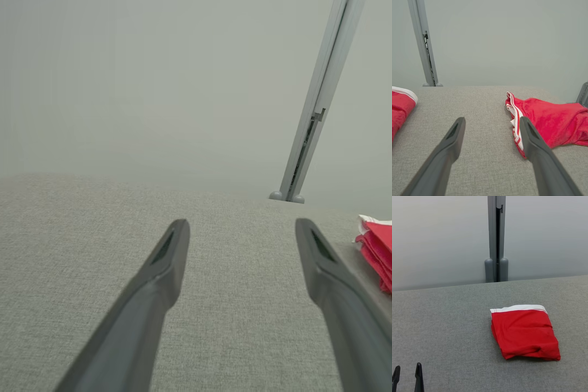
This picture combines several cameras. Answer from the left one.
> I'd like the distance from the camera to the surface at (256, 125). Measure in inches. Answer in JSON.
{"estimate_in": 27.4}
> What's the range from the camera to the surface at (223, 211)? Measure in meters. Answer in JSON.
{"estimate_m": 0.390}
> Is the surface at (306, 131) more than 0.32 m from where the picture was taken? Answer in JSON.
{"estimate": true}
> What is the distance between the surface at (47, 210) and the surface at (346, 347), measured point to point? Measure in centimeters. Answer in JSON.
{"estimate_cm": 37.1}
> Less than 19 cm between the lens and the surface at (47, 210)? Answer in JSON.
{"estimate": false}
